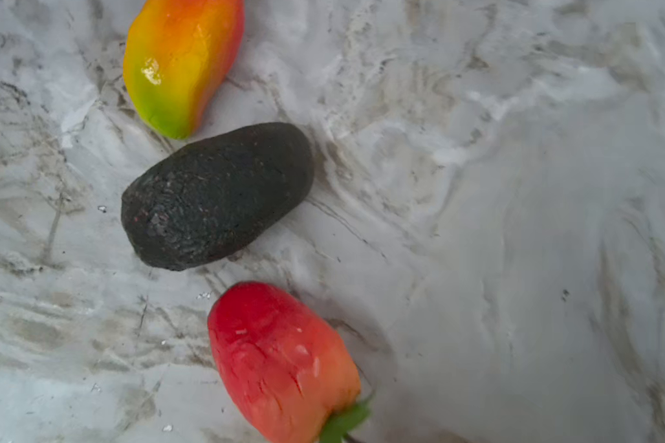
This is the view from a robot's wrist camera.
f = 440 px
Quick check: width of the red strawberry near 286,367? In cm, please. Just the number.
4.7
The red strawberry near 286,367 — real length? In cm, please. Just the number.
7.7
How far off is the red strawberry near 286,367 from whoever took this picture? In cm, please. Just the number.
17.2
